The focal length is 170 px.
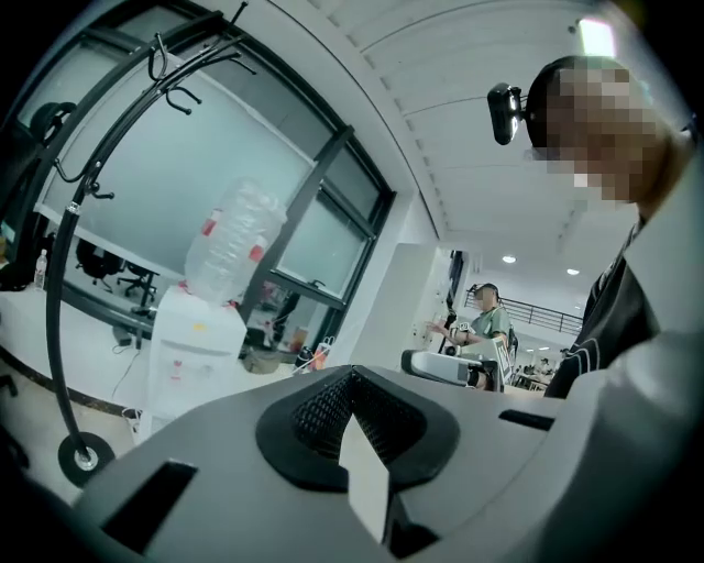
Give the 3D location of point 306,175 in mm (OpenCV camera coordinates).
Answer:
(-363, -866, 1182)

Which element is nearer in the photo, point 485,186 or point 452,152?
point 452,152

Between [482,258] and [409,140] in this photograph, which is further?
[482,258]

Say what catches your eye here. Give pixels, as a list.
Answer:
- dispenser (186,353)
- person (484,320)

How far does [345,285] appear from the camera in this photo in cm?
169.9

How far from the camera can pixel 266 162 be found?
95.5cm

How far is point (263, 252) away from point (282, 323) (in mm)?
1083

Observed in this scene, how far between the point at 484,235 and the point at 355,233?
209.1cm

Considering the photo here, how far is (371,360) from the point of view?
1.32 metres

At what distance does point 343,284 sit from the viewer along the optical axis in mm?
1699

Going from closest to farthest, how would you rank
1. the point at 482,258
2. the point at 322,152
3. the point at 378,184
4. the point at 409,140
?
the point at 322,152 → the point at 409,140 → the point at 378,184 → the point at 482,258

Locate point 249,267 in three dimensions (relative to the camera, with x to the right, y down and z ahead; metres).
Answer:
(-0.376, -0.054, 0.555)

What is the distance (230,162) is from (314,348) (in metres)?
1.78

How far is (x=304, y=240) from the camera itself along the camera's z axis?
1295mm

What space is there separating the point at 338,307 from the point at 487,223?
2409 mm

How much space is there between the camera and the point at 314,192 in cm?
118.4

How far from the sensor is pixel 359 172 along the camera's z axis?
1643mm

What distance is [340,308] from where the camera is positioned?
166.1cm
